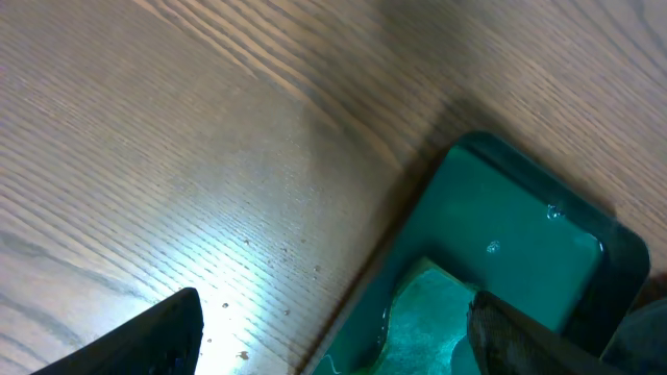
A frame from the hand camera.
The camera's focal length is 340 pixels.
Centering the claw on the wavy green sponge seen at x=427, y=311 means moving it 2.7 in to the right and 4.8 in down.
Compared with the jaws, the dark green rectangular tray seen at x=511, y=228 is off to the right.
To be level with the dark green rectangular tray seen at x=511, y=228, the gripper must still advance 6.7 in.
Along the gripper's pointing direction, the wavy green sponge seen at x=427, y=311 lies ahead of the fingertips by 4.5 in.
